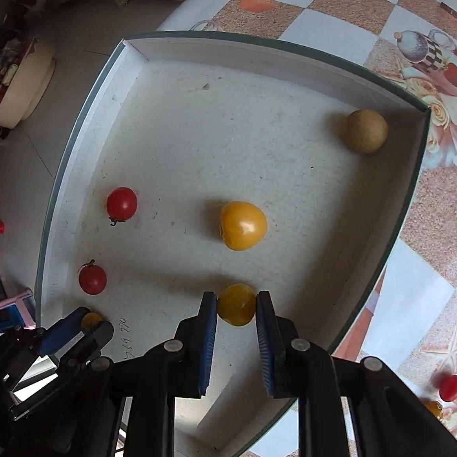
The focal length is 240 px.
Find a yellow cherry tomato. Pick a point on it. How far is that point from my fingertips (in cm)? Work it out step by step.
Where the fingertips would meet: pixel (236, 305), depth ≈ 12.9 cm
Yellow cherry tomato: pixel (241, 221), depth ≈ 11.0 cm
Ahead = object depth - fingertip depth = 11.0 - 12.9 = -1.9 cm
Right of the fingertips ≈ 0.2 cm
Down from the fingertips ≈ -4.4 cm
Total distance = sqrt(ahead^2 + right^2 + down^2) = sqrt((-1.9)^2 + 0.2^2 + (-4.4)^2) = 4.8 cm
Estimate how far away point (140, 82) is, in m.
0.15
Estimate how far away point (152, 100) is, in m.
0.15
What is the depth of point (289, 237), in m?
0.13
